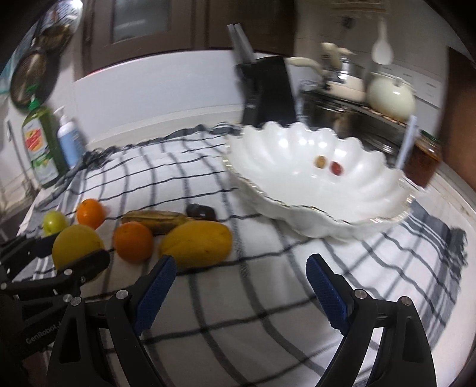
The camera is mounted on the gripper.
Is the white scalloped bowl at pixel [271, 161] positioned nearer to the camera than the yellow mango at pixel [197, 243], or farther away from it? Answer with closer or farther. farther
Which is it in the photo: is the white scalloped bowl at pixel [271, 161] up or down from the orange at pixel [133, 238]? up
With the gripper camera view in mind, would the yellow mango be wider than 3 cm? Reply YES or NO. YES
To get the yellow mango to the white scalloped bowl at pixel [271, 161], which way does it have to go in the frame: down or up? up
To place the yellow mango at the white scalloped bowl at pixel [271, 161], which direction across the image would it travel, left or right? right
